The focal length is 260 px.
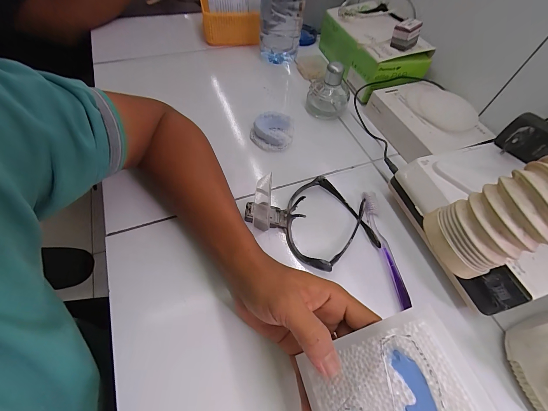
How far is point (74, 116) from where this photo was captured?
0.762 feet

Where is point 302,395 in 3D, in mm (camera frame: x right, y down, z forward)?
(26, 169, 234)

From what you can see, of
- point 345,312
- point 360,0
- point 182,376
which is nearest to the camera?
point 345,312

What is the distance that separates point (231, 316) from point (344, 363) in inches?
5.08

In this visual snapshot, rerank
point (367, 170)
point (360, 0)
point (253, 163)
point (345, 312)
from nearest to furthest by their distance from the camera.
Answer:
point (345, 312) → point (367, 170) → point (360, 0) → point (253, 163)

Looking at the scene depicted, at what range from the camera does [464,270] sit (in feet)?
0.699

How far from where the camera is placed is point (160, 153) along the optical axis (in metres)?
0.336

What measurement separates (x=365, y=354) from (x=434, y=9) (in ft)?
1.724

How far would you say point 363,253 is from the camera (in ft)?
1.114

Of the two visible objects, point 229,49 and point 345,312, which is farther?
point 229,49

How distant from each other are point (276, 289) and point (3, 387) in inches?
7.84

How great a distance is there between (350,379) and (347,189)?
27.7cm

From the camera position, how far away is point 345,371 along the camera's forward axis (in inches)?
8.25

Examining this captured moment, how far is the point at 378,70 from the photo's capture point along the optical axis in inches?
18.12

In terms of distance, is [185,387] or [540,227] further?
[185,387]

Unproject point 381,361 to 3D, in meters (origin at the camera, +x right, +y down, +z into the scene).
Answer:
(0.082, 0.119, 0.201)

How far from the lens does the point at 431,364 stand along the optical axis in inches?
7.41

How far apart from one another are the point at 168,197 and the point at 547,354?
43.4cm

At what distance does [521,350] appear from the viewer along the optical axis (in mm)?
266

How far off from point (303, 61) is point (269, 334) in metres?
0.526

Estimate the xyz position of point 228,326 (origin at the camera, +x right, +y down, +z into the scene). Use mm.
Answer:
(-49, 131, 285)

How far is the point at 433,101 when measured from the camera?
0.440m
